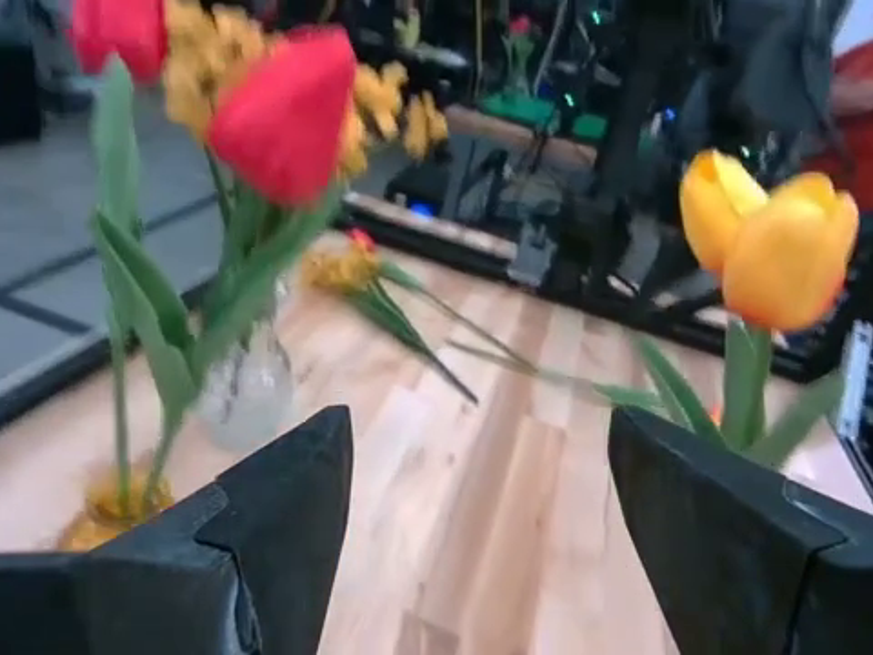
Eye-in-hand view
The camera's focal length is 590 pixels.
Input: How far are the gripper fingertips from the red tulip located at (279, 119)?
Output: Looks like 9.2 centimetres.
